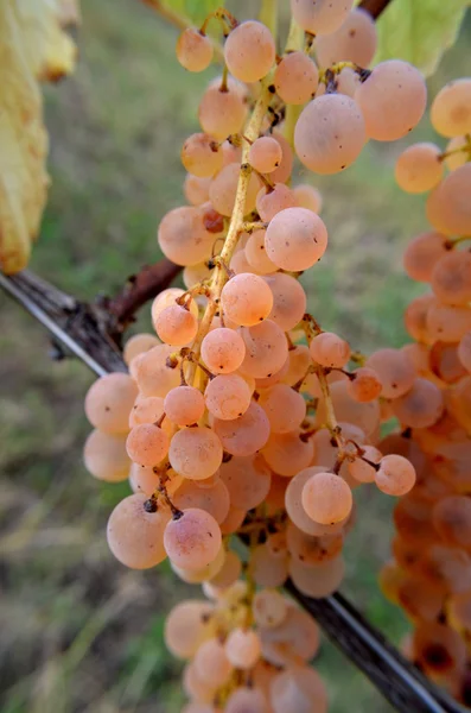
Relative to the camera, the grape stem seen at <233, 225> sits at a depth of 7 in.
